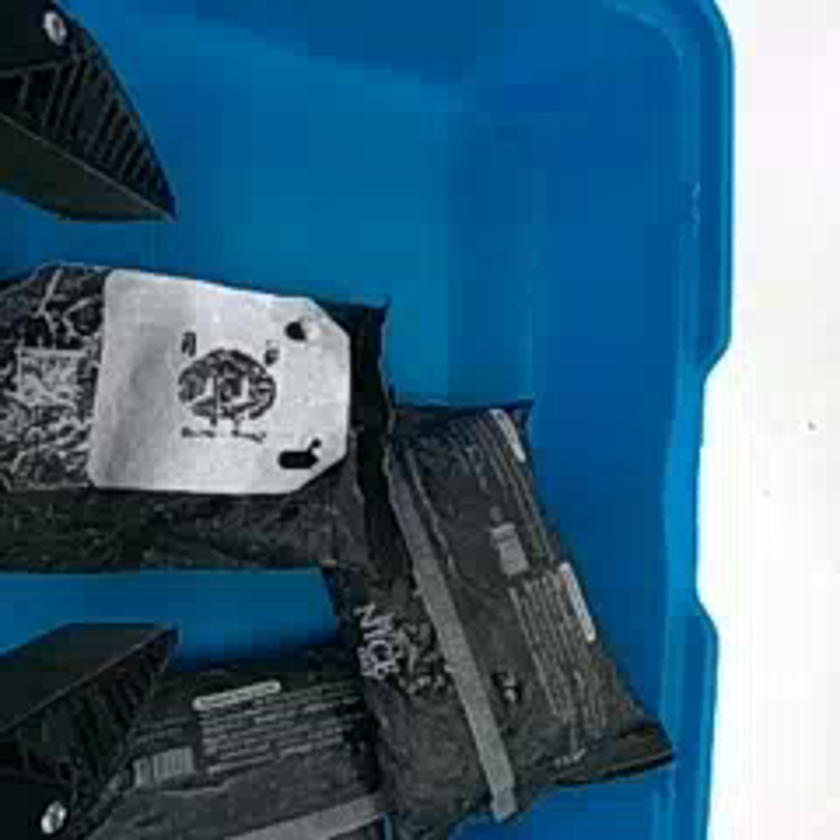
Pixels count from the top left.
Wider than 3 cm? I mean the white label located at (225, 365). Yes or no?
Yes.
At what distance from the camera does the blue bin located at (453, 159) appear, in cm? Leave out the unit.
27.8
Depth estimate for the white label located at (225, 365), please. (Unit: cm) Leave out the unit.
20.0
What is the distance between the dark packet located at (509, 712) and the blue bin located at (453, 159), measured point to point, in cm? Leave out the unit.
19.0
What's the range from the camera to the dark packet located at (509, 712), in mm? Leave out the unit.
215
